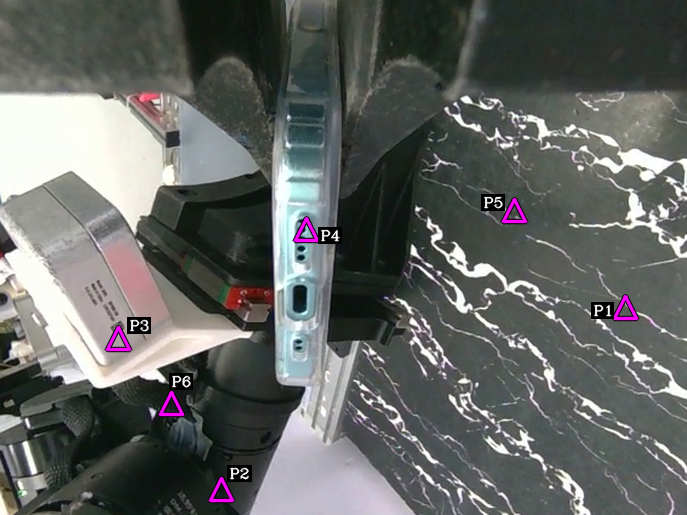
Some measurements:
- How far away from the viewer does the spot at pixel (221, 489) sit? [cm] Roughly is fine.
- That's 22 cm.
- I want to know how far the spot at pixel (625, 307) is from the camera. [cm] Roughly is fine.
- Approximately 39 cm.
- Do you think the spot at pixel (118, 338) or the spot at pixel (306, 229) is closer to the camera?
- Closer: the spot at pixel (306, 229)
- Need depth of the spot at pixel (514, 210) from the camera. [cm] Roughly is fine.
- Roughly 43 cm from the viewpoint.
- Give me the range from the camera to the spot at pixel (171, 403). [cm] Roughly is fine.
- 22 cm from the camera.
